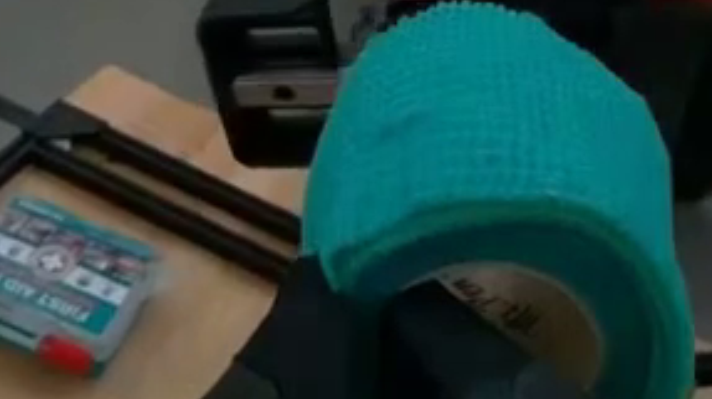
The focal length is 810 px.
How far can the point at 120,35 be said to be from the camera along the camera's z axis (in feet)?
7.217

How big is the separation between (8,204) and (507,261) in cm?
62.5

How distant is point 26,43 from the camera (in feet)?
6.723

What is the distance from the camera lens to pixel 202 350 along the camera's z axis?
66.1 cm

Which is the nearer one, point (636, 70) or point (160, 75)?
point (636, 70)

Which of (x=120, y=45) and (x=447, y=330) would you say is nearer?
(x=447, y=330)

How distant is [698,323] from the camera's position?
6.821 ft

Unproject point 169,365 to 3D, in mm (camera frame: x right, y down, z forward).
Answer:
(-151, 133, 642)

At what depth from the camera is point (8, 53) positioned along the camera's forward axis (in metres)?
2.004

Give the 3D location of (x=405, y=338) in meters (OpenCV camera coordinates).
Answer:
(0.005, 0.014, 0.083)

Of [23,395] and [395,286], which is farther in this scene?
[23,395]

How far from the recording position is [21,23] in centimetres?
210.5

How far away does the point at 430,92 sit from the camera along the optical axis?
0.107 metres

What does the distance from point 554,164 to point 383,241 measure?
0.86 inches

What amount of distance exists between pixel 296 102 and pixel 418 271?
142 millimetres

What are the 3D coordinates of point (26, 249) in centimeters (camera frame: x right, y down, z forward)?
(-26.1, 3.9, 61.5)

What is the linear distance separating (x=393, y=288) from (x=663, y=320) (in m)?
0.033

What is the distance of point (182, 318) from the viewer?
676 millimetres

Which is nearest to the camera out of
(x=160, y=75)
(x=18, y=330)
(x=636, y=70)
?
(x=636, y=70)

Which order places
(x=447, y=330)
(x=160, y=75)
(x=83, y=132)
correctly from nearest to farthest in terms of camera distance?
(x=447, y=330) → (x=83, y=132) → (x=160, y=75)

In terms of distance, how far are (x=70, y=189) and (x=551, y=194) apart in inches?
27.49

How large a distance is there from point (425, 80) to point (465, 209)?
0.024 metres

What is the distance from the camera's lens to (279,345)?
0.257 feet
